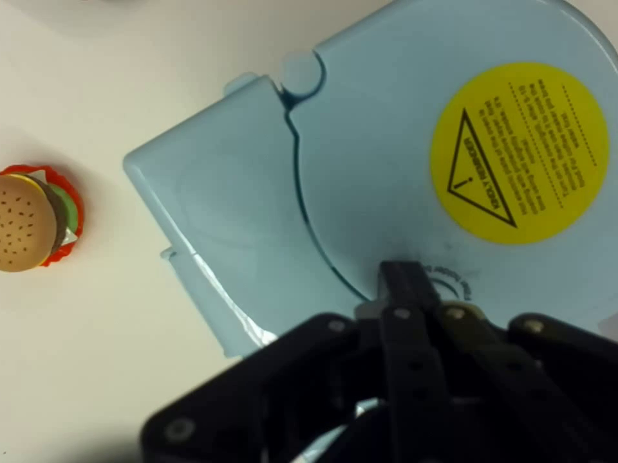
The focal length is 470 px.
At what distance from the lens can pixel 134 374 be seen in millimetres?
417

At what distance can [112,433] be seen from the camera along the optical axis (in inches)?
16.90

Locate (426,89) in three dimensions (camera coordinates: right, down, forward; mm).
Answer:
(41, -50, 165)

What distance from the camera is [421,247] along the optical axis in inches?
6.85

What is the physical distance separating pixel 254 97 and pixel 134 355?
0.323 m

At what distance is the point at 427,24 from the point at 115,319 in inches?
13.82

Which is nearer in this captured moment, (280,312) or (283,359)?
(283,359)

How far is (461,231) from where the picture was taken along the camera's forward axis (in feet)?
0.569

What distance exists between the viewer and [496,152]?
16.9cm

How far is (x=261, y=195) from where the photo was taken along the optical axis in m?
0.169

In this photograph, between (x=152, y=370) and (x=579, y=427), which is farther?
(x=152, y=370)

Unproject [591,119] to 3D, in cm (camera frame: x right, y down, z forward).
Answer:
(10.2, -4.0, 17.0)

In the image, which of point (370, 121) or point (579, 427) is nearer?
point (579, 427)

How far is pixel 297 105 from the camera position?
16.5 centimetres

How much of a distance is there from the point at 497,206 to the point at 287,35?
248mm

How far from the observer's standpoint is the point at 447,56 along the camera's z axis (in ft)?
0.537

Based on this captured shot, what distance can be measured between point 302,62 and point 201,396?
115mm

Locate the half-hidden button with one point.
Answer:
[445, 290]
